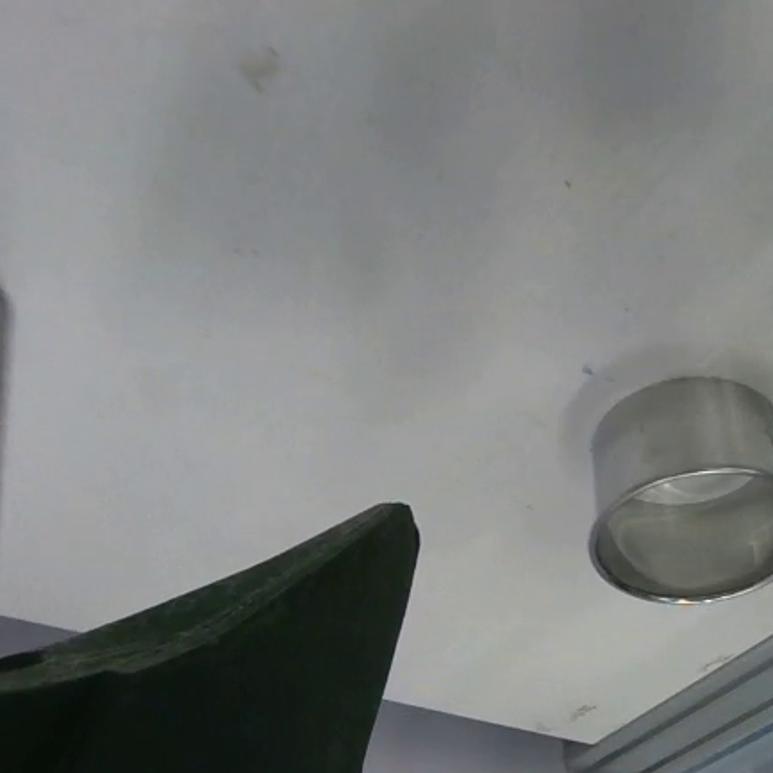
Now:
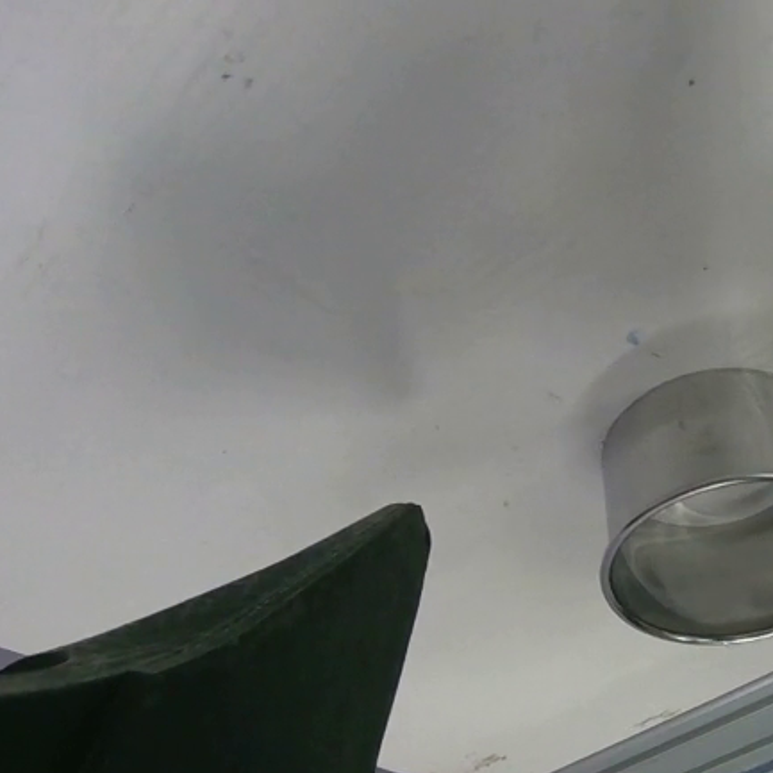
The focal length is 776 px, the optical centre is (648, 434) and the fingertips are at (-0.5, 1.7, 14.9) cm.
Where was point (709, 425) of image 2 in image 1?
[662, 430]
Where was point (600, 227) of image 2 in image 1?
[537, 297]
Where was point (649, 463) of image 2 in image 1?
[621, 463]
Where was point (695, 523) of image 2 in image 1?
[682, 502]
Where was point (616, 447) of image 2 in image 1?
[599, 452]
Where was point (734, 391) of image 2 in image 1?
[680, 399]
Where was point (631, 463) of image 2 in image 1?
[608, 464]
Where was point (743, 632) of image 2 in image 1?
[726, 589]
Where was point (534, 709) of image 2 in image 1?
[607, 664]
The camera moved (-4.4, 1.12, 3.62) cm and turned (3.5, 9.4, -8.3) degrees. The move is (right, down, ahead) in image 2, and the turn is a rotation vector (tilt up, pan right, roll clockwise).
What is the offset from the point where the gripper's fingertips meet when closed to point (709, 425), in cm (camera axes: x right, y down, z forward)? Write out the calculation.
In image 1: (662, 430)
Lens distortion: small
With the camera's turn undone = (662, 430) rotated by (-3.5, -9.4, 8.3) degrees = (531, 470)
Shift in x = 531 - 709 = -178 px
Pixels from centre = 531 - 648 = -117 px
Depth = (focal length · move right - pixels from centre · move ahead) / shift = (776 · (-4.4) - (-117) · 3.62) / (-178) = (-3414.4 - (-423.54)) / (-178) = -2990.86 / (-178) = 16.8 cm
Right of the camera = (x - centre x) · depth / focal length = (709 - 648) · 16.8 / 776 = 1.3 cm
Down from the camera = (y - centre y) · depth / focal length = (425 - 434) · 16.8 / 776 = -0.2 cm
From the fingertips = (right, down, depth) - fingertips = (1.3, -0.2, 16.8) - (-0.5, 1.7, 14.9) = (1.8, -1.9, 1.9) cm
Would closing now pinch that exact spot? no
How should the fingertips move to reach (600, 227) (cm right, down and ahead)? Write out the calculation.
In image 1: (537, 297)
Lens distortion: small
With the camera's turn undone = (537, 297) rotated by (-3.5, -9.4, 8.3) degrees = (423, 317)
Shift in x = 423 - 600 = -177 px
Pixels from centre = 423 - 648 = -225 px
Depth = (focal length · move right - pixels from centre · move ahead) / shift = (776 · (-4.4) - (-225) · 3.62) / (-177) = (-3414.4 - (-814.5)) / (-177) = -2599.9 / (-177) = 14.7 cm
Right of the camera = (x - centre x) · depth / focal length = (600 - 648) · 14.7 / 776 = -0.9 cm
Down from the camera = (y - centre y) · depth / focal length = (227 - 434) · 14.7 / 776 = -3.9 cm
From the fingertips = (right, down, depth) - fingertips = (-0.9, -3.9, 14.7) - (-0.5, 1.7, 14.9) = (-0.4, -5.6, -0.2) cm
Would closing now pinch that exact spot? no
